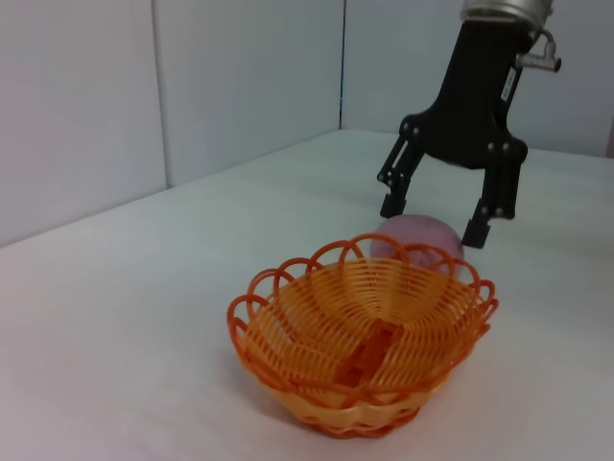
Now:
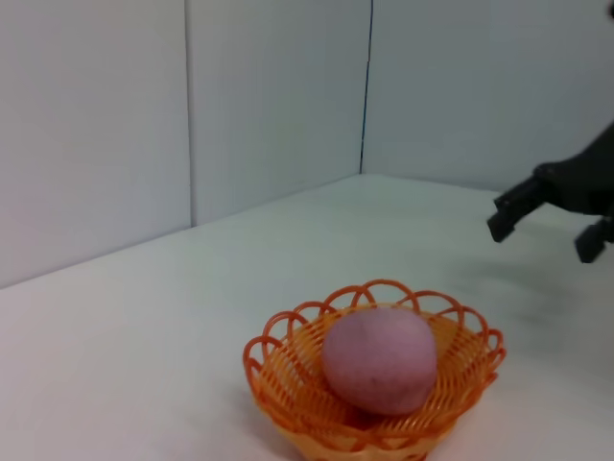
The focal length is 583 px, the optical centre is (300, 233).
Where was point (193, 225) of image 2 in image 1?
[168, 186]
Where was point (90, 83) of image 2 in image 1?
[49, 35]
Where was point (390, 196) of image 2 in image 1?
[371, 151]
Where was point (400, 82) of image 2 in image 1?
[377, 31]
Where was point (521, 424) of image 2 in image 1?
[515, 371]
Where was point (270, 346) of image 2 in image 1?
[255, 304]
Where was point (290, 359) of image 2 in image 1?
[277, 317]
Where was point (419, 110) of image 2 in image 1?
[398, 61]
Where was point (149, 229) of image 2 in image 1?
[122, 191]
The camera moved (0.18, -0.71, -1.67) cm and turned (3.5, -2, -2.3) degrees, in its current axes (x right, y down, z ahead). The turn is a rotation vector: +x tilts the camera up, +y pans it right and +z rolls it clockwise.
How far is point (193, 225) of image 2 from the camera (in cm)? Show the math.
In image 1: (168, 186)
Lens distortion: small
With the camera's turn undone = (168, 186) rotated by (-3.5, 2, 2.3) degrees = (191, 217)
Parallax in y = 217 − 225 = -8 px, too small to triangulate
Estimated depth ≈ 61.7 cm
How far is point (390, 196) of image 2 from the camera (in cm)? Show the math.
In image 1: (371, 151)
Lens distortion: small
With the camera's turn undone = (371, 151) rotated by (-3.5, 2, 2.3) degrees = (394, 190)
Parallax in y = 190 − 196 = -6 px, too small to triangulate
Estimated depth ≈ 77.0 cm
